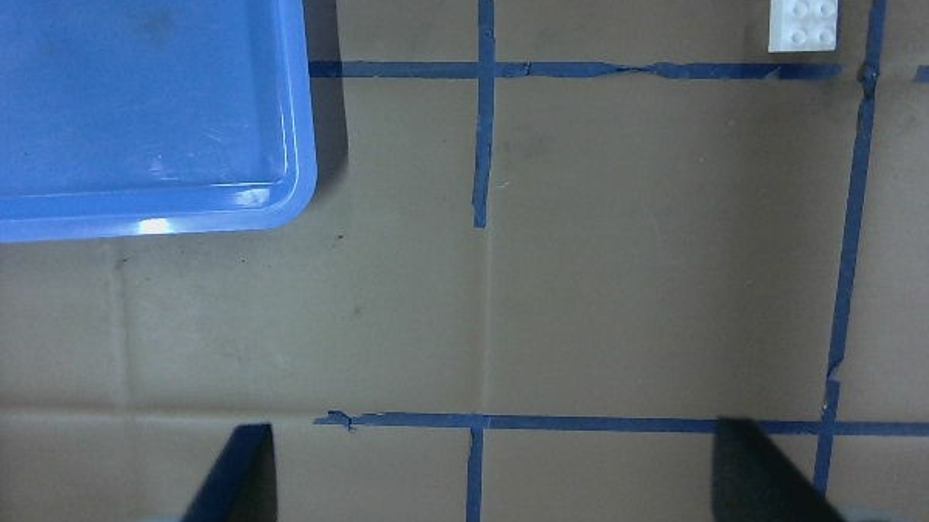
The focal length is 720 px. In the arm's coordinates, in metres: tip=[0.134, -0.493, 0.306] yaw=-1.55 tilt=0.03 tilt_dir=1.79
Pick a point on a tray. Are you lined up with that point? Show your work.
Tray: pixel (298, 116)
Going straight down, the gripper lands at: (471, 209)
Gap right in the picture: about -0.104 m
Gap up in the picture: about 0.063 m
Picture right, in the arm's axes = (cos(yaw), sin(yaw)) = (cos(-1.55), sin(-1.55)) = (0.021, -1.000)
Picture up, in the arm's axes = (-sin(yaw), cos(yaw)) = (1.000, 0.021)
Move = gap right * picture right + gap up * picture up = -0.104 * (0.021, -1.000) + 0.063 * (1.000, 0.021) = (0.061, 0.105) m
New position = tip + move = (0.134, -0.493) + (0.061, 0.105) = (0.195, -0.388) m
Length of the move = sqrt(0.061^2 + 0.105^2) = 0.121 m
Lined up (within 0.02 m)? 0.121 >= 0.02, so no
